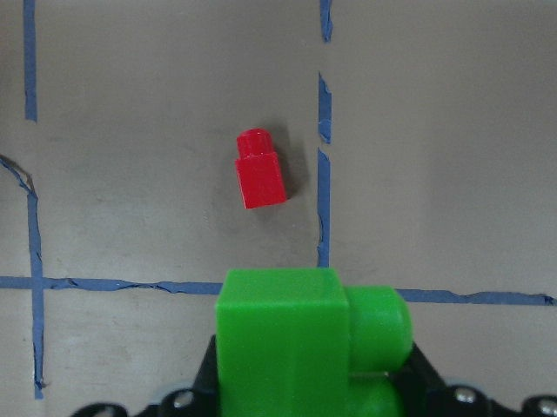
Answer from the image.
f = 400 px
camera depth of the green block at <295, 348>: 12.5 cm
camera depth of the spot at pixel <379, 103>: 31.3 cm
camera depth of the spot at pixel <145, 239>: 33.2 cm
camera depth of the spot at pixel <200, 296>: 33.3 cm
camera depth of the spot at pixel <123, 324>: 33.9 cm
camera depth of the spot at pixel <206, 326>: 33.5 cm
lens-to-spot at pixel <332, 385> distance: 12.7 cm
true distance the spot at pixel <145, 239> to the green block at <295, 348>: 23.7 cm
